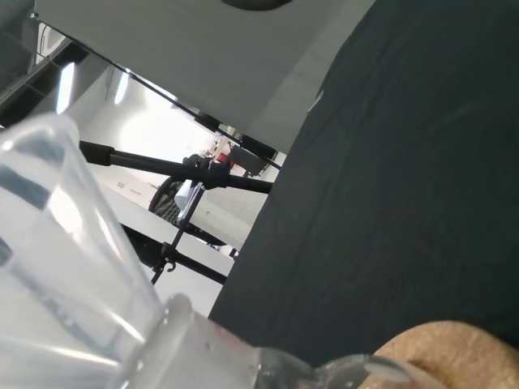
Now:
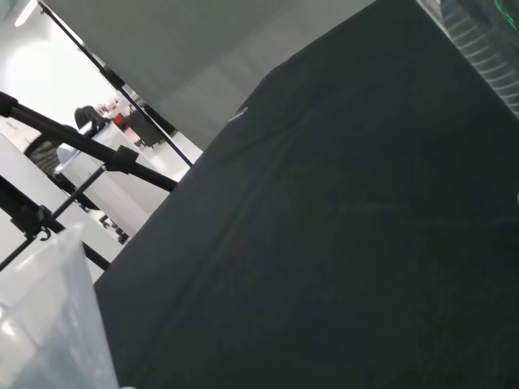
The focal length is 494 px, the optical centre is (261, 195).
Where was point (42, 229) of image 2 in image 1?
[167, 261]
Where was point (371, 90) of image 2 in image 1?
[440, 9]
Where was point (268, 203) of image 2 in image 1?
[357, 159]
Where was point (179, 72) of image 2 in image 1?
[261, 92]
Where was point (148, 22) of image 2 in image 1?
[220, 55]
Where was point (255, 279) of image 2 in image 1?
[357, 231]
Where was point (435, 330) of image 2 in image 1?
out of view
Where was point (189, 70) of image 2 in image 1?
[269, 87]
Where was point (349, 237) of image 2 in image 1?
[446, 150]
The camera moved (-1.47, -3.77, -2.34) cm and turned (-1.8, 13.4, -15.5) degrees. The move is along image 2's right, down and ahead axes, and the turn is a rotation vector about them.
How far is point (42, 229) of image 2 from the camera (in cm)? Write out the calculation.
In image 1: (167, 261)
Lens distortion: small
Without the rotation = (167, 261) rotated by (1.8, -13.4, 15.5) degrees = (27, 204)
Shift in y = 204 - 229 = -25 px
Pixels from centre = 204 - 195 = 9 px
Depth = (focal length * move down - pixels from centre * move ahead) / shift = (494 * (-3.77) - 9 * (-2.34)) / (-25) = (-1862.38 - (-21.06)) / (-25) = -1841.32 / (-25) = 73.7 cm
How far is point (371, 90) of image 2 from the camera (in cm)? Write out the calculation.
In image 1: (440, 9)
Lens distortion: small
Without the rotation = (440, 9) rotated by (1.8, -13.4, 15.5) degrees = (362, 41)
Shift in y = 41 - 90 = -49 px
Pixels from centre = 41 - 195 = -154 px
Depth = (focal length * move down - pixels from centre * move ahead) / shift = (494 * (-3.77) - (-154) * (-2.34)) / (-49) = (-1862.38 - 360.36) / (-49) = -2222.74 / (-49) = 45.4 cm
